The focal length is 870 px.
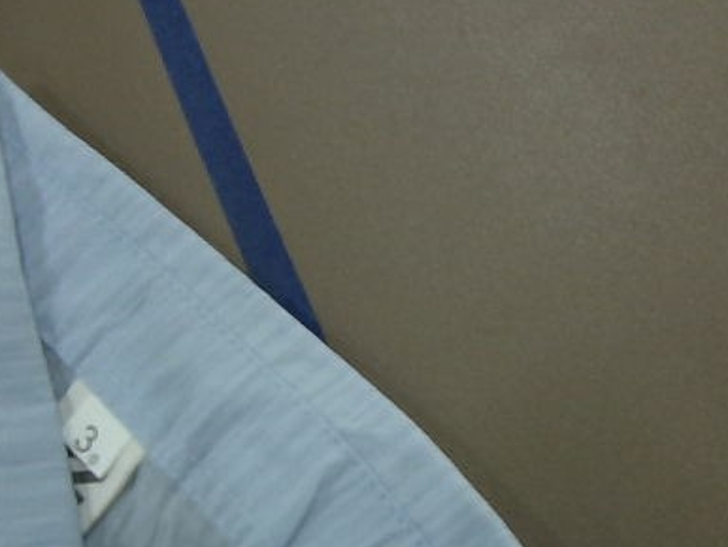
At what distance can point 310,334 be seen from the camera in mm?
187

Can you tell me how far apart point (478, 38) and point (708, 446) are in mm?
107

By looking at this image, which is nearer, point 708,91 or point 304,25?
point 708,91

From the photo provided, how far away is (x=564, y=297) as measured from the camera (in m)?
0.184

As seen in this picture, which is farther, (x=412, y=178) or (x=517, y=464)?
(x=412, y=178)

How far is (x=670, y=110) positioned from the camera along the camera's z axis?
0.195 metres

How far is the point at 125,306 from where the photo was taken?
0.200 m

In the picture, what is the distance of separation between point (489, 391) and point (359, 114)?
0.074m

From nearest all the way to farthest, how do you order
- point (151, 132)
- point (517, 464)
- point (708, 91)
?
point (517, 464) < point (708, 91) < point (151, 132)

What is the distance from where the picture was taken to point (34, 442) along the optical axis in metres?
0.190

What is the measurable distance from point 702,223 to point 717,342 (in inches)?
1.04

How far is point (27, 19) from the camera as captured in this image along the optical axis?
23.8 cm

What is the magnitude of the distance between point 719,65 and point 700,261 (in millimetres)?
48

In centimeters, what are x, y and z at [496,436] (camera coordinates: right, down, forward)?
(2.7, 3.3, 17.6)

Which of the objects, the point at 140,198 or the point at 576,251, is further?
the point at 140,198

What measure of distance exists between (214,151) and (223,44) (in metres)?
0.030

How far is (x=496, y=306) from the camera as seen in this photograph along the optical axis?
0.186 meters

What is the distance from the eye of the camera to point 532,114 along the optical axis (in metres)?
0.201

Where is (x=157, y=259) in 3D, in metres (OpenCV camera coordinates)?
(-0.048, -0.003, 0.204)

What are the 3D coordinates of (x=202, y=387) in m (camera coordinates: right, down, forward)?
(-0.034, 0.024, 0.186)

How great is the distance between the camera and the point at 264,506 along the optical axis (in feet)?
0.569

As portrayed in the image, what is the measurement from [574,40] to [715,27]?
0.104 ft

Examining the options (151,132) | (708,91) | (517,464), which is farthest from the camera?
(151,132)
